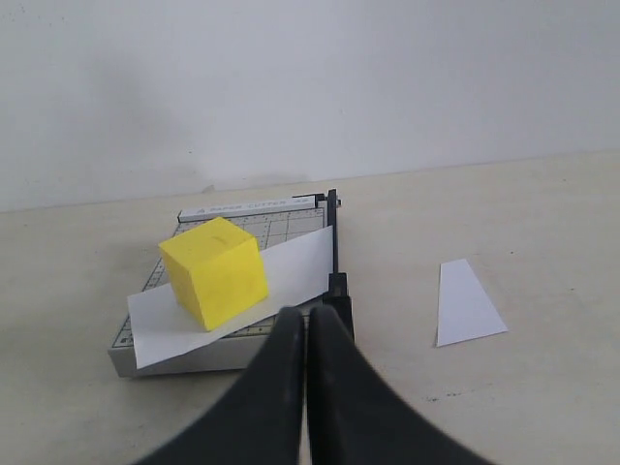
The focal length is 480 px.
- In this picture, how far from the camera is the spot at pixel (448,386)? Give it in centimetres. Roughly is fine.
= 35
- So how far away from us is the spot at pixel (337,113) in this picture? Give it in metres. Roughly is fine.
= 0.63
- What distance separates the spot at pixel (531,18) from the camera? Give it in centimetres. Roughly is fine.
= 56
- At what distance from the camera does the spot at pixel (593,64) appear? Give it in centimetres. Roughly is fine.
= 58
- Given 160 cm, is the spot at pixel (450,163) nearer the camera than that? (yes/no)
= yes
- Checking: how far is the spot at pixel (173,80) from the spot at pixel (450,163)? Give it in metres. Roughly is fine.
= 0.39
